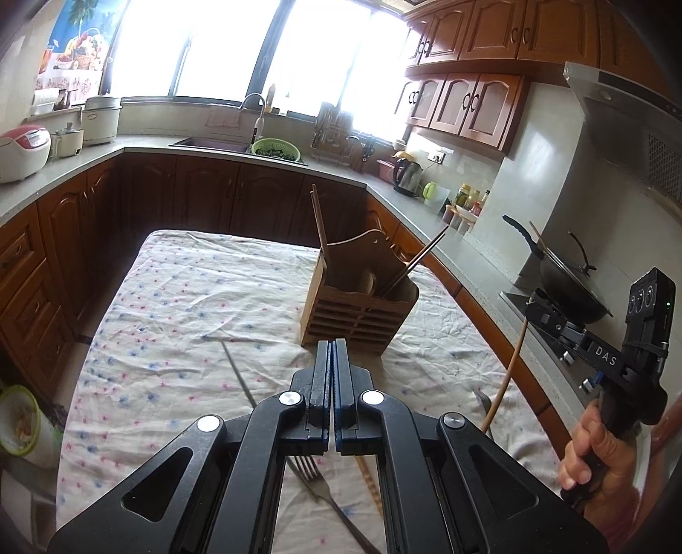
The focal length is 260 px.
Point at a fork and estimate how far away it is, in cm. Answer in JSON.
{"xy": [306, 470], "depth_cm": 23.7}
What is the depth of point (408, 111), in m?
1.519
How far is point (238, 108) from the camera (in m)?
1.457
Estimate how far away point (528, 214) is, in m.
0.782
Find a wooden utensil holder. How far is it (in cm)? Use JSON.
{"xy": [335, 312], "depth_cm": 36.7}
